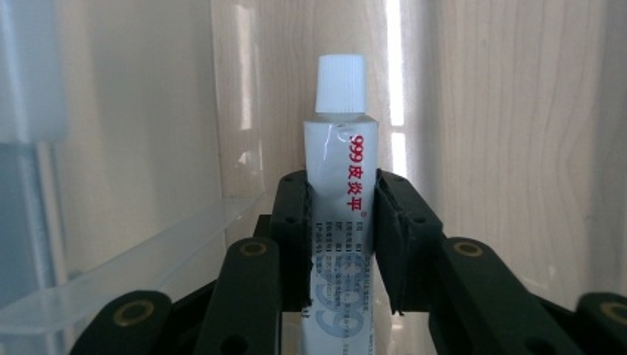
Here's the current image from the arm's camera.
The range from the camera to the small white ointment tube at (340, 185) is 89 mm.
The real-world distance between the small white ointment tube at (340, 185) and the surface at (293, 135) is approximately 56 mm.
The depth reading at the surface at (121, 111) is 140 mm.
